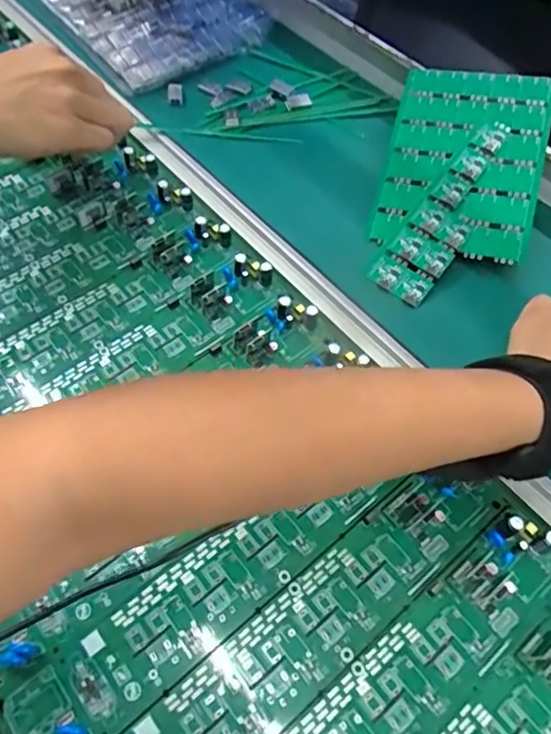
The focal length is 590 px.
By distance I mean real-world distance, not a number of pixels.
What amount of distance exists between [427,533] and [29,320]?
12.13 inches

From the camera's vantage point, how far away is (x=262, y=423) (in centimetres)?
21.3

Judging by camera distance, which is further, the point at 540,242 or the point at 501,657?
the point at 540,242

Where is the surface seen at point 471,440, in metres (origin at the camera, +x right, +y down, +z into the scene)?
(0.085, 0.032, 0.265)

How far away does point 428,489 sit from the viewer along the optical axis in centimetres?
36.9

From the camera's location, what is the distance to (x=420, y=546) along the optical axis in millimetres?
353

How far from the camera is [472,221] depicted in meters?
0.45

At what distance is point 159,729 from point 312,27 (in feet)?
1.91

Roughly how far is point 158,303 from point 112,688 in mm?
249

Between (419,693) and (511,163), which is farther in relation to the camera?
(511,163)

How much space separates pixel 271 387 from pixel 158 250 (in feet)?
0.85

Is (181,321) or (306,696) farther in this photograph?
(181,321)

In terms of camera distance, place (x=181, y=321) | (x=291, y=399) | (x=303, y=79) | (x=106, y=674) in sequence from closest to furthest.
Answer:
(x=291, y=399) → (x=106, y=674) → (x=181, y=321) → (x=303, y=79)

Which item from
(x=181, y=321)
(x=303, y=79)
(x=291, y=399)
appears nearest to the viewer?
(x=291, y=399)

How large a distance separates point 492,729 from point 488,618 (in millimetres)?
51

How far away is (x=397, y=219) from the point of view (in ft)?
1.50

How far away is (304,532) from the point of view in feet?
1.16

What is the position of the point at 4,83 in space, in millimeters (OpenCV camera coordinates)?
(-182, -190, 377)

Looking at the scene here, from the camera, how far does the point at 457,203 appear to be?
452 millimetres

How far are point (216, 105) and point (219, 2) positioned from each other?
0.17m

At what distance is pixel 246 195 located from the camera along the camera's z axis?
1.746ft

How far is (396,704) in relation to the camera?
313mm

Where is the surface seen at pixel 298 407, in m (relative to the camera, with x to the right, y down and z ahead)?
(0.008, 0.015, 0.222)
